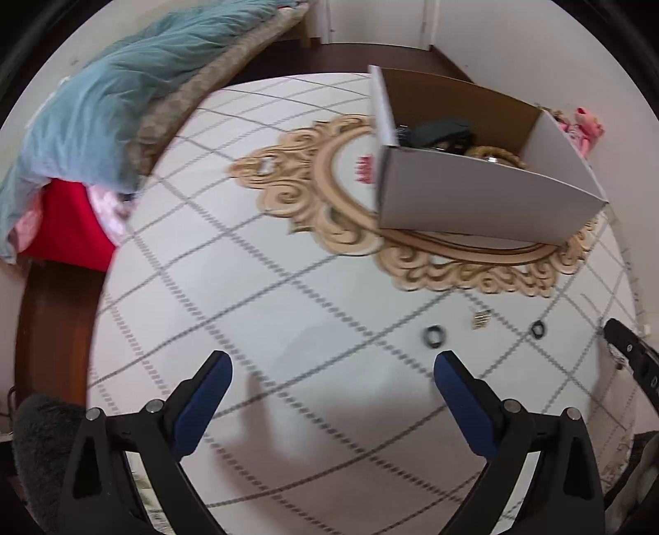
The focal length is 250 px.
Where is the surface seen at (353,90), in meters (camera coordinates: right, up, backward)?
(0.028, 0.239, -0.252)

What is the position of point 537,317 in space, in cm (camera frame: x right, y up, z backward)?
(15.0, -2.7, -13.8)

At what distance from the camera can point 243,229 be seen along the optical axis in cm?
17.4

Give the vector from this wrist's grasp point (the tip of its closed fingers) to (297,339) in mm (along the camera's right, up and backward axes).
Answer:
(-19, 1, -13)

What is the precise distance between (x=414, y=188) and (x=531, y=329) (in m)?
0.128

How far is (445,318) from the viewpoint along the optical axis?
14.3cm

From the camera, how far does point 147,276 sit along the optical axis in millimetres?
164

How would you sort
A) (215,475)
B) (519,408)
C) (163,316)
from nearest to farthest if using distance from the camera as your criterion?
(519,408)
(215,475)
(163,316)

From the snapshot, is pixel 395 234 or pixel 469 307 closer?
pixel 469 307

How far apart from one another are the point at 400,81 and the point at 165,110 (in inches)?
16.82

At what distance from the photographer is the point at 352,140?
20.8 cm

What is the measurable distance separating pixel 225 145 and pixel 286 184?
0.328ft

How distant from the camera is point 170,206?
7.49 inches

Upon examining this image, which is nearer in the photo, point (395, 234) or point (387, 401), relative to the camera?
point (387, 401)

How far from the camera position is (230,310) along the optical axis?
0.152 m

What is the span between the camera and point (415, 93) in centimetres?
16.5

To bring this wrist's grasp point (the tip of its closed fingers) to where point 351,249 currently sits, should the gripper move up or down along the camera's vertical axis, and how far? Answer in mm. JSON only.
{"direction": "up", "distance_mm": 55}

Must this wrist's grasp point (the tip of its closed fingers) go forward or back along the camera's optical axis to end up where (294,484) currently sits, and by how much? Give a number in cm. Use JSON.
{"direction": "back", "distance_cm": 2.1}

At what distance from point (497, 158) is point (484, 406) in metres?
0.242

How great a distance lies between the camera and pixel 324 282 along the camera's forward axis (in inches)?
6.14

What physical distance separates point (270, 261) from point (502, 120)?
0.822 ft

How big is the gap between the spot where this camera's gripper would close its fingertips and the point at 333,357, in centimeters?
1.2

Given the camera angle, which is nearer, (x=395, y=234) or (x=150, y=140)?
(x=395, y=234)

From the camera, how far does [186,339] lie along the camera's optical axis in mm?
145

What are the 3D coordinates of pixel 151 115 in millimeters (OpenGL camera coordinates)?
(-320, 293, -290)

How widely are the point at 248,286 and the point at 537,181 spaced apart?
0.625 ft

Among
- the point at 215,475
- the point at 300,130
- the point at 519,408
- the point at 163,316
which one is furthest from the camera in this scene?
the point at 300,130
